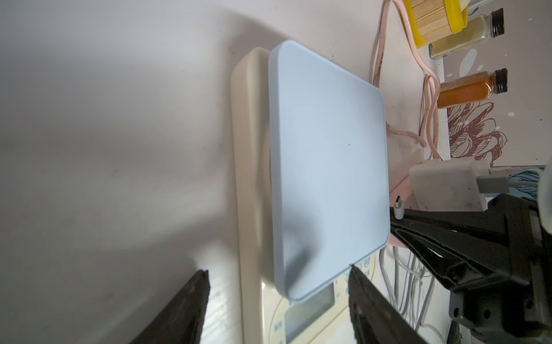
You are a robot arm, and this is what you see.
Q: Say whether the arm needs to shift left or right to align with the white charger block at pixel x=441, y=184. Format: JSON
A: {"answer": "right"}
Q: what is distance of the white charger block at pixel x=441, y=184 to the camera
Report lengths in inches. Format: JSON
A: {"answer_in": 8.5}
